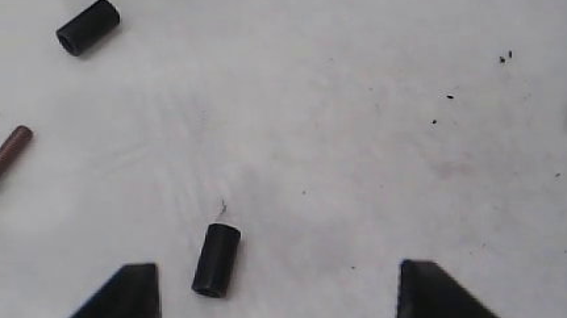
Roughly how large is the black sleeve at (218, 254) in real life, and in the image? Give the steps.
Actual span ~ 3.6 cm
Edges: (207, 295), (227, 224)
Apparent span = sqrt((227 - 207)**2 + (295 - 224)**2) = 74 px
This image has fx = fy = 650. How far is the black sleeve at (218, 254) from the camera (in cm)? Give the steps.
Depth = focal length * actual span / apparent span = 650 * 3.6 / 74 = 31.6 cm
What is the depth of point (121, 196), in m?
0.34
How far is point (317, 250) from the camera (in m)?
0.34
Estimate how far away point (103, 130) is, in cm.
35.3
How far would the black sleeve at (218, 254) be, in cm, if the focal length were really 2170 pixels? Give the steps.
Depth = focal length * actual span / apparent span = 2170 * 3.6 / 74 = 105.6 cm
